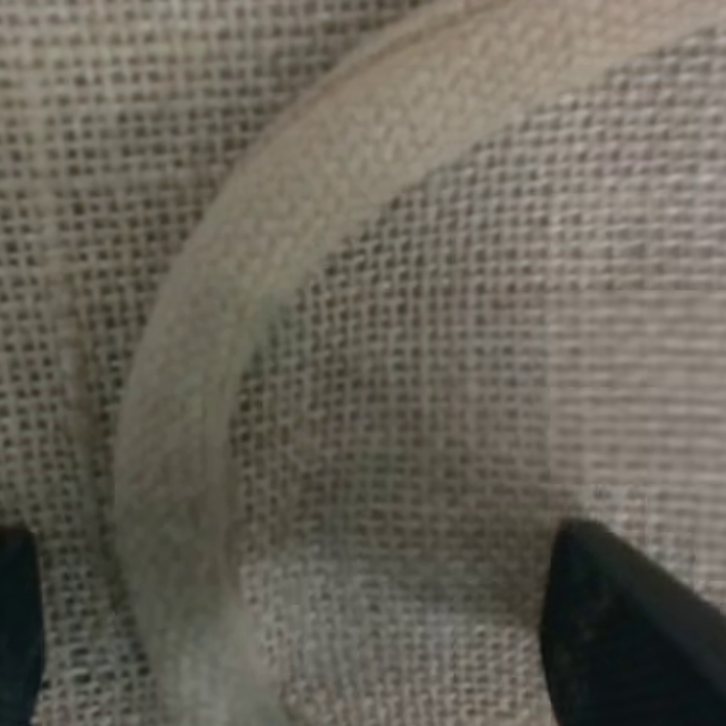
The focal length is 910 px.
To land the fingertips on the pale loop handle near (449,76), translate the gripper 0.7 in to the right, 2.6 in up and 0.4 in forward.
